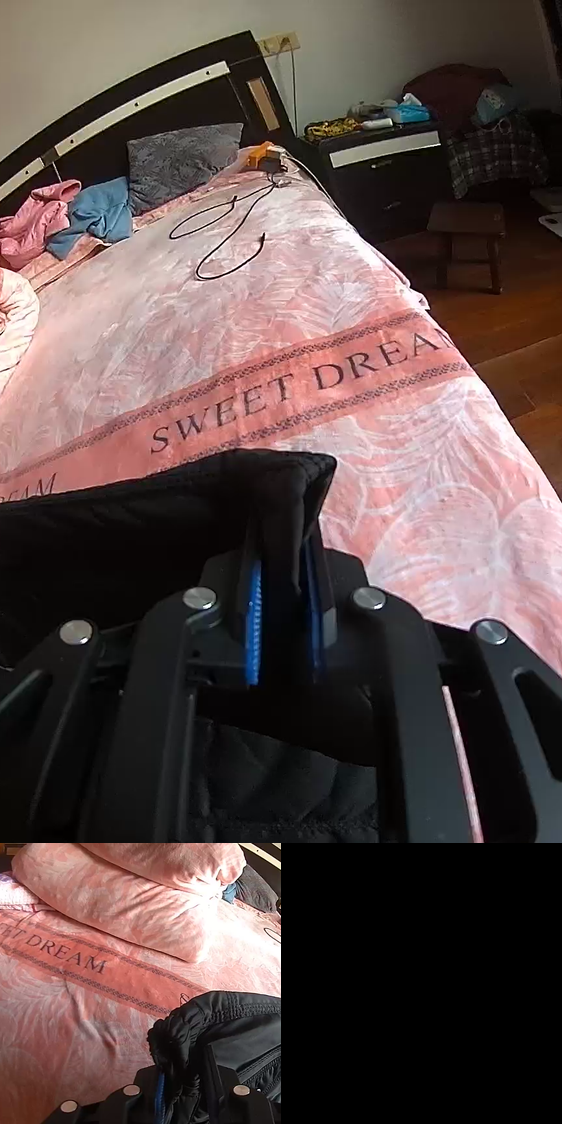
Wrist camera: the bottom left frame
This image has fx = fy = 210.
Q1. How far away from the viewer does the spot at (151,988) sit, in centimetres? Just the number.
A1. 43.8

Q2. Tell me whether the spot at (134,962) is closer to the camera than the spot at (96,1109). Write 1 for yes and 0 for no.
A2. 0

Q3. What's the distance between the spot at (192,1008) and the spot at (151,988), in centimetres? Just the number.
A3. 30.6

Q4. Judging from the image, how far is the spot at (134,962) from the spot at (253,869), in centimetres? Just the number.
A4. 148.7

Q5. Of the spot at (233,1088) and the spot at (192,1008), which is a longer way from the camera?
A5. spot at (192,1008)

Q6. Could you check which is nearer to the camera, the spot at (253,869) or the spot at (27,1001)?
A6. spot at (27,1001)

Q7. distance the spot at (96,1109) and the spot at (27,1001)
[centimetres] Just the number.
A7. 32.1

